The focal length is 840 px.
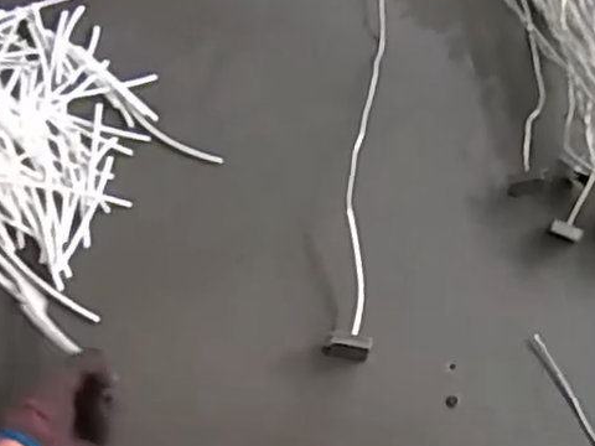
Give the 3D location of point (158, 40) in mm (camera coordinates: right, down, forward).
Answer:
(-146, -191, 895)

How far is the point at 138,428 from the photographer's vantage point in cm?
61.7

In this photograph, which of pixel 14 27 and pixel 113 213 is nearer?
pixel 113 213

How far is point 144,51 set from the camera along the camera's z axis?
0.88 m

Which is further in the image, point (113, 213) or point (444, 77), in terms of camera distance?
point (444, 77)

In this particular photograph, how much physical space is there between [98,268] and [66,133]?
14.6 centimetres

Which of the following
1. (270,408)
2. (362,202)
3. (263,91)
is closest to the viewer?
(270,408)

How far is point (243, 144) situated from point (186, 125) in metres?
0.06

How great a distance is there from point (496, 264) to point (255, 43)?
1.141 feet

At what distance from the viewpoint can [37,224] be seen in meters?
0.74

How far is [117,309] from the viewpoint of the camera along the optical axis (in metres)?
0.71

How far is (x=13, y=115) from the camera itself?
79.4 cm

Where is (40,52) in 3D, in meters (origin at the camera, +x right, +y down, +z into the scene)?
(-0.258, -0.170, 0.856)

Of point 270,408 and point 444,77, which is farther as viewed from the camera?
point 444,77

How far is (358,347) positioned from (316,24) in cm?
39.7

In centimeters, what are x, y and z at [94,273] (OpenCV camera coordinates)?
(-17.6, 4.4, 73.1)

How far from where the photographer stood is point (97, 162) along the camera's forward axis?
0.78m

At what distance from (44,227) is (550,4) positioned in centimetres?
58.2

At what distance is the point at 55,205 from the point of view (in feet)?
2.48

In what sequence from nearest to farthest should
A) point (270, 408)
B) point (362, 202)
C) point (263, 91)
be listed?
point (270, 408)
point (362, 202)
point (263, 91)

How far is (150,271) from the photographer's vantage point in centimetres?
73.5

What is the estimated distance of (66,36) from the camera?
2.879 ft

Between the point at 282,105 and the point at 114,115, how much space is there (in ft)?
0.54
